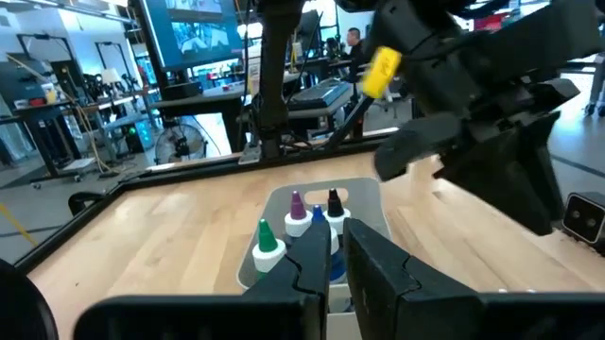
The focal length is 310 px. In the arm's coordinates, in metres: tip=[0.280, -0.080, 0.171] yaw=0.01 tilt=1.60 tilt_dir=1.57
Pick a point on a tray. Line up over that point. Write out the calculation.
Tray: pixel (283, 197)
Where the gripper would land: below the picture
Offset right in the picture ≈ -0.051 m
Offset up in the picture ≈ 0.276 m
Picture right, in the arm's axes = (cos(yaw), sin(yaw)) = (cos(0.01), sin(0.01)) = (1.000, 0.010)
Picture up, in the arm's axes = (-sin(yaw), cos(yaw)) = (-0.010, 1.000)
Move = offset right × picture right + offset up × picture up = -0.051 × (1.000, 0.010) + 0.276 × (-0.010, 1.000) = (-0.054, 0.275) m
Goal = tip + move = (0.280, -0.080) + (-0.054, 0.275) = (0.226, 0.195) m
Length of the move = √((-0.054)² + 0.275²) = 0.280 m
Lined up to begin with (within 0.02 m)? 0.280 ≥ 0.02, so no
